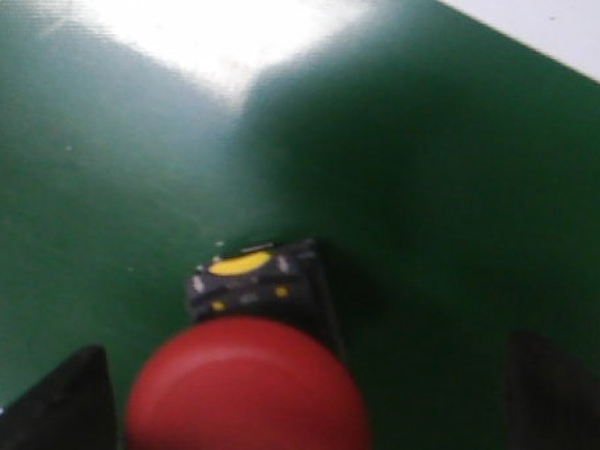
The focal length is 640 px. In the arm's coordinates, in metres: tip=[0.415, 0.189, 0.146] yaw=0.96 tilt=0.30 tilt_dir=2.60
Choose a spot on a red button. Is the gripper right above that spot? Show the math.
Red button: at (248, 428)
Going straight down, the gripper lands at: (317, 390)
Error right in the image ≈ -0.009 m
Error up in the image ≈ 0.001 m
Image right, in the arm's axes = (cos(yaw), sin(yaw)) = (cos(0.96), sin(0.96)) = (0.574, 0.819)
Image up, in the arm's axes = (-sin(yaw), cos(yaw)) = (-0.819, 0.574)
Move = error right × image right + error up × image up = -0.009 × (0.574, 0.819) + 0.001 × (-0.819, 0.574) = (-0.006, -0.007) m
Goal = tip + move = (0.415, 0.189) + (-0.006, -0.007) = (0.409, 0.182) m
Distance to move = √((-0.006)² + (-0.007)²) = 0.009 m
Lined up (within 0.02 m)? 0.009 < 0.02, so yes
